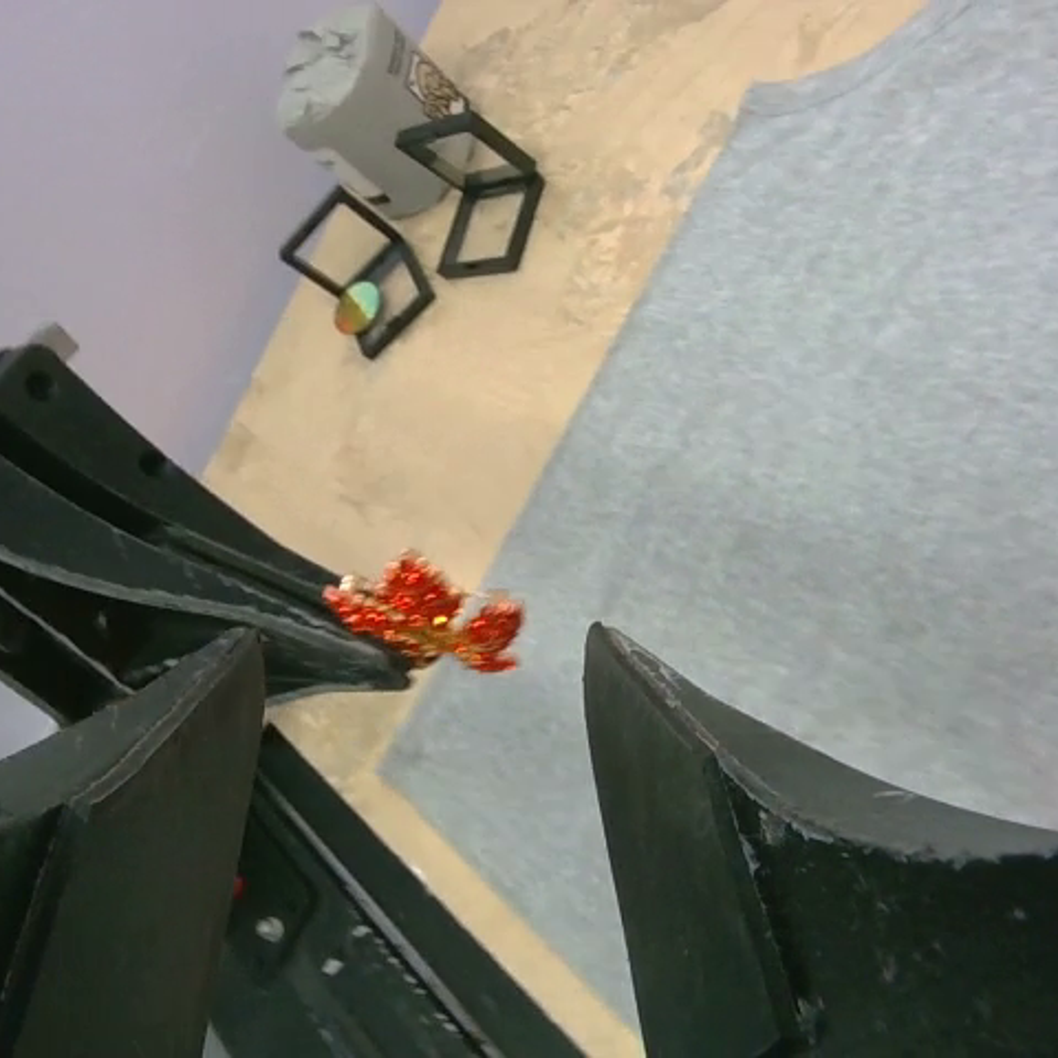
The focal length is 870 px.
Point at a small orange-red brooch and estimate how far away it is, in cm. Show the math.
Pixel: (413, 607)
Edge pixels: (345, 577), (513, 655)
Size in the image = sqrt((513 - 345)^2 + (655 - 577)^2) = 185 px
Actual size: about 4.4 cm
Distance = focal length * actual size / size in the image = 870 * 4.4 / 185 = 20.7 cm
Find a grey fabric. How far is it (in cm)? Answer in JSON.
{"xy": [829, 483], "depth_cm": 39.0}
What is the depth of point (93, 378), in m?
0.702
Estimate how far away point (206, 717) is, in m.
0.111
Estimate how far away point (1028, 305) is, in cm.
35.6
